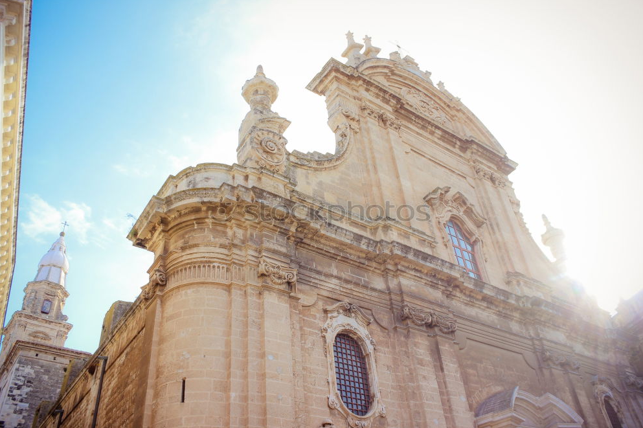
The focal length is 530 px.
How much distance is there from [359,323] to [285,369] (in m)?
2.55

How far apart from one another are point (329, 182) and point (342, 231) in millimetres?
2104

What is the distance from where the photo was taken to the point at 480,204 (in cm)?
1903

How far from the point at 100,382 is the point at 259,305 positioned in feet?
21.0

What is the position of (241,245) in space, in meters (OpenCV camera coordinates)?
(-1.61, 0.62, 10.59)

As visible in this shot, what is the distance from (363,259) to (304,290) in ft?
6.61

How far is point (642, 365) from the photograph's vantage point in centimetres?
1853

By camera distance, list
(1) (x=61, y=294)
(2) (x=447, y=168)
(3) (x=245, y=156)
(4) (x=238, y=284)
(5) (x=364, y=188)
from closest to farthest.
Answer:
(4) (x=238, y=284), (3) (x=245, y=156), (5) (x=364, y=188), (2) (x=447, y=168), (1) (x=61, y=294)

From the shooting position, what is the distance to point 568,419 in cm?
1232

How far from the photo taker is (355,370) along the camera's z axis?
10937 mm

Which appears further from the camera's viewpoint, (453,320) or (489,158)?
(489,158)

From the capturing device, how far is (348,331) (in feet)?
37.0

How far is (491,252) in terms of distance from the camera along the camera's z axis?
17.4 m

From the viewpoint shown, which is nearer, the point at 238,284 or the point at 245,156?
the point at 238,284

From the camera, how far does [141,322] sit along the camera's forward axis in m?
11.5

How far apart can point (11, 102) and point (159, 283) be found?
18.6 ft

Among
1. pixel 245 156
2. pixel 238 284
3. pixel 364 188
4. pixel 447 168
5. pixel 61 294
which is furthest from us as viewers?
pixel 61 294

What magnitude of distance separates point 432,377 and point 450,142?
34.2 feet

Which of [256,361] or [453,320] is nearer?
[256,361]

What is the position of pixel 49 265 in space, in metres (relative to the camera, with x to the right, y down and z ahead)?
(-18.54, 3.53, 35.96)

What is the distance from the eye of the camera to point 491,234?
18135mm

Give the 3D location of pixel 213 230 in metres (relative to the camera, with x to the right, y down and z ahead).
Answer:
(-2.21, 0.34, 10.78)

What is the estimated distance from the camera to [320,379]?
1014 centimetres
